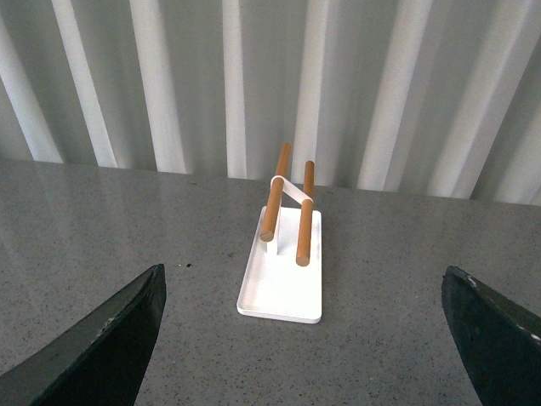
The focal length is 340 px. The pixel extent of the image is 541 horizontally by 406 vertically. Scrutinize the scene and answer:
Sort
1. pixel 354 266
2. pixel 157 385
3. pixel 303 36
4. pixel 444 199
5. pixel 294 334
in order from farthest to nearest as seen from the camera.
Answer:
pixel 444 199, pixel 303 36, pixel 354 266, pixel 294 334, pixel 157 385

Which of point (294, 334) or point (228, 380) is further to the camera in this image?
point (294, 334)

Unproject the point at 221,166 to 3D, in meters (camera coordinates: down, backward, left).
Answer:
(-0.083, -0.774, 0.111)

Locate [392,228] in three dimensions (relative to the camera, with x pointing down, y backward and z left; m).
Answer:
(0.047, -0.617, -0.222)

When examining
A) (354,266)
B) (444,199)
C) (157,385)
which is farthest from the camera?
(444,199)

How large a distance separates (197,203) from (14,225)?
31.8 cm

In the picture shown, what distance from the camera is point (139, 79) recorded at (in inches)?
26.81

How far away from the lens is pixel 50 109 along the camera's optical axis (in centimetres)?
73.4

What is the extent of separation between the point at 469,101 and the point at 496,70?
66mm

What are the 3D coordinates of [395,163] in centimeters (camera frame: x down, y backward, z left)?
(-8.1, -70.6, -25.9)

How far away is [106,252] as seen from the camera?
1.750ft

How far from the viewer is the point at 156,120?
69.6 centimetres

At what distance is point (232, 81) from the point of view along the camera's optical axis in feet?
2.09

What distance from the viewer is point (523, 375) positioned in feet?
0.24

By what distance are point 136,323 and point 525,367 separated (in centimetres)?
8.7

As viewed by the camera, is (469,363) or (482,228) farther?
(482,228)

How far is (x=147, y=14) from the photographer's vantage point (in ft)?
1.90

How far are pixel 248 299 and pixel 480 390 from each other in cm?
39.1

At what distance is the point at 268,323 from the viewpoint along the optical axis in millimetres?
426

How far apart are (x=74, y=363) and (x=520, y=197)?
0.86 metres

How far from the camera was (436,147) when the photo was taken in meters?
0.71

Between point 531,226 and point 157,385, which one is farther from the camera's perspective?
point 531,226

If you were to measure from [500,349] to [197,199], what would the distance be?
639 millimetres
